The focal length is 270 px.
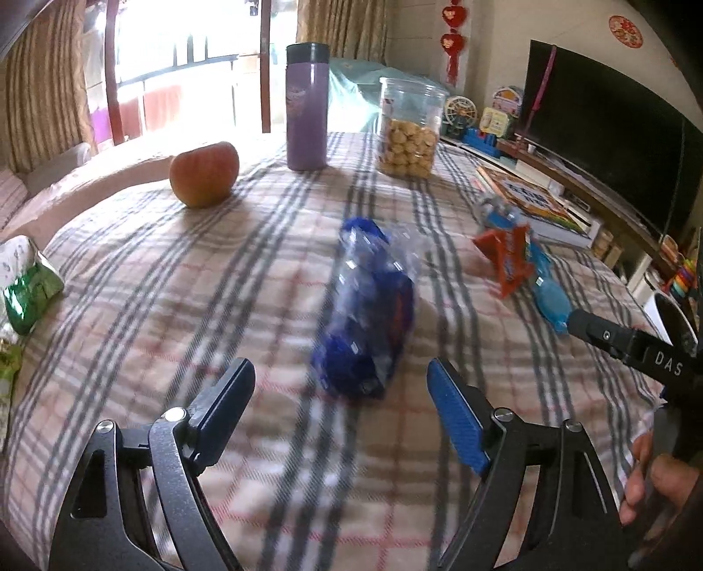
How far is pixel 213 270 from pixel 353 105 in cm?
179.8

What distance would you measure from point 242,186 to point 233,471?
32.8 cm

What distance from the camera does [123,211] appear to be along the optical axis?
0.286 metres

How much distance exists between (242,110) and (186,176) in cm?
359.9

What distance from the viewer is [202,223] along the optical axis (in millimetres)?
253

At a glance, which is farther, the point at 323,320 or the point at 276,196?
the point at 276,196

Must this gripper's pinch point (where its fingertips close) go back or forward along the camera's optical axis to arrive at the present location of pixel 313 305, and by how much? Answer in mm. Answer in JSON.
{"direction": "forward", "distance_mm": 48}

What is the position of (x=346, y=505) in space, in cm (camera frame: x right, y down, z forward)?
(0.4, 10.2, 9.8)

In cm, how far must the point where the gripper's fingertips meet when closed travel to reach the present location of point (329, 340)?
1.2

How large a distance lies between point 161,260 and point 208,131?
11.976 ft

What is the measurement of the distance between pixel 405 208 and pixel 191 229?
23.5 centimetres

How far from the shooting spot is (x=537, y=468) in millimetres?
101

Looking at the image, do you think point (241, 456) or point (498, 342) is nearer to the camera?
point (241, 456)

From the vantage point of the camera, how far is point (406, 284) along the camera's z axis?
0.433ft

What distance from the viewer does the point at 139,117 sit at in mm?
2135

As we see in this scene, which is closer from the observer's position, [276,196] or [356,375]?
[356,375]

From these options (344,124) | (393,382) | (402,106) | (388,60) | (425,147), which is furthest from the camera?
(388,60)

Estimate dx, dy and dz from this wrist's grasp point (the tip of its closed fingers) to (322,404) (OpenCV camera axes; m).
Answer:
(-0.008, 0.027, 0.006)

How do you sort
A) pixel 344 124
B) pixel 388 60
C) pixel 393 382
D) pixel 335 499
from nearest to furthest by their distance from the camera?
1. pixel 335 499
2. pixel 393 382
3. pixel 344 124
4. pixel 388 60

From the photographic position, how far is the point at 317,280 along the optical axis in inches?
7.60

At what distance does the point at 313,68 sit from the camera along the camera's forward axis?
0.903 ft

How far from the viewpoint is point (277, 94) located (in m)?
1.885

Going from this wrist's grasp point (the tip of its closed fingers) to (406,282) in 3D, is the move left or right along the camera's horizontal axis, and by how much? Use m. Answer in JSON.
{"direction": "right", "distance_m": 0.034}

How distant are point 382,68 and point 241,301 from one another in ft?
7.640

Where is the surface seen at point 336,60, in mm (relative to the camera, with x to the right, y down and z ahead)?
(-11, -1858, 1626)

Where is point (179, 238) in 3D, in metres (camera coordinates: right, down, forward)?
(-0.155, -0.049, 0.230)

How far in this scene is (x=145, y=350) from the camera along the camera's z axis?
0.144 metres
